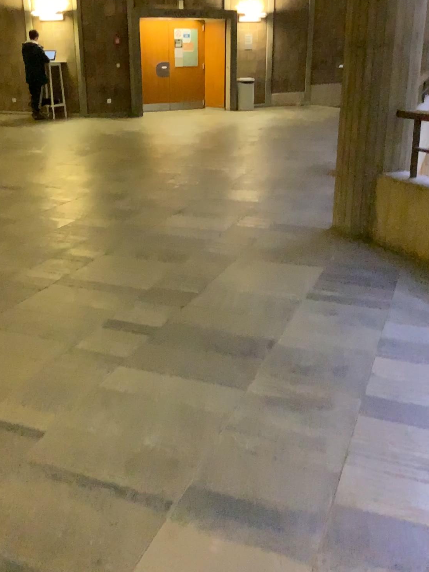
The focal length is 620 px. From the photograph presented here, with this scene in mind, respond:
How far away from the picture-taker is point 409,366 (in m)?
2.82

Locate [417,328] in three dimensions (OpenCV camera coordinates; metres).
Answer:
(1.03, 0.21, 3.20)

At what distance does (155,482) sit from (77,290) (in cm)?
180

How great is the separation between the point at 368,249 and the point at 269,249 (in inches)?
28.0

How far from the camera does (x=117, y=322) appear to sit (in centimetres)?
323

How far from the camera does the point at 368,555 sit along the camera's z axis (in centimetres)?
179

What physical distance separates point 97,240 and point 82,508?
9.21ft

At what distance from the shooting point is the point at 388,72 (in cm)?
418

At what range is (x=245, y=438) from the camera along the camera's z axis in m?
2.30

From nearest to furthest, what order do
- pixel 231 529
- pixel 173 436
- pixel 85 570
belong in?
pixel 85 570 → pixel 231 529 → pixel 173 436

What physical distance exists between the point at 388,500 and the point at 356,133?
3197 mm

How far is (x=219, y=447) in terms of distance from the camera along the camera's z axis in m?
2.25

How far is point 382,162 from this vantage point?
4392 mm

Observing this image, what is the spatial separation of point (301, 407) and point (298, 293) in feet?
3.97

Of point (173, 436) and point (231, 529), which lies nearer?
point (231, 529)

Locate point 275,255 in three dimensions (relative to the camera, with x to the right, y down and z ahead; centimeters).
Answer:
(42, -21, 426)

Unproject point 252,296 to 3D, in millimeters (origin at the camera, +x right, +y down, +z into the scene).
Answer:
(214, 59, 3577)

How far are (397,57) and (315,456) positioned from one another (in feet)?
9.96

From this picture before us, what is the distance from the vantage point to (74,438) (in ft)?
7.51

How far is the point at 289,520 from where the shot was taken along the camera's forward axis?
1.90 m

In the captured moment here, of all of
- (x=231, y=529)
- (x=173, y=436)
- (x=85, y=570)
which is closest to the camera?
(x=85, y=570)

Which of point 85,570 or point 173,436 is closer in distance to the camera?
point 85,570

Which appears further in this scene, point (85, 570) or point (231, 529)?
point (231, 529)
